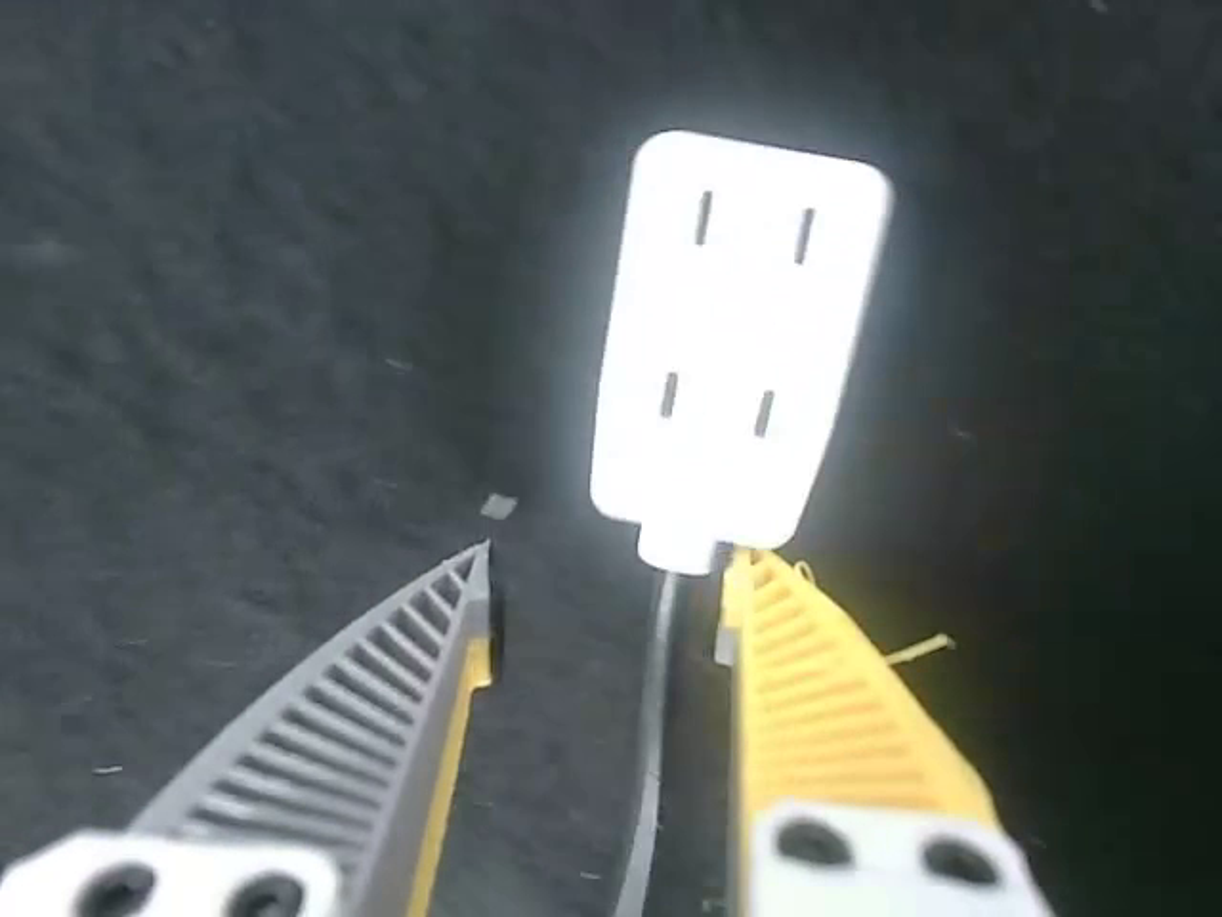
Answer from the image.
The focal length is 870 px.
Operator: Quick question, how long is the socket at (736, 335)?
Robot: around 2.2 in
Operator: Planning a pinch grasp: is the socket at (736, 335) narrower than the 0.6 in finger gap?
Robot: no
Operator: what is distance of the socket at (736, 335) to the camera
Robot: around 4.4 in
